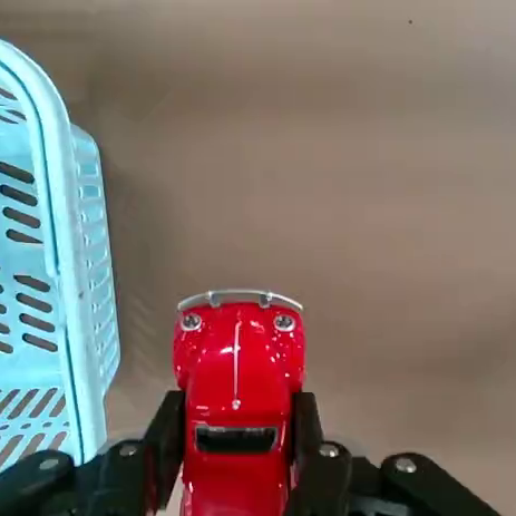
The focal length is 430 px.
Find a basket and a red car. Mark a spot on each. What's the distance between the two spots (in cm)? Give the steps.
Basket: at (13, 339), depth ≈ 45.1 cm
Red car: at (239, 342), depth ≈ 13.6 cm
Difference in the image plane ≈ 26.0 cm
Depth difference = 45.1 - 13.6 = 31.5 cm
Total distance = sqrt(difference in the image plane^2 + depth difference^2) = sqrt(26.0^2 + 31.5^2) = 40.8 cm
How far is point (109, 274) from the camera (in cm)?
42.9
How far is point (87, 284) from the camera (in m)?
0.277
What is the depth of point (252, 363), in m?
0.133
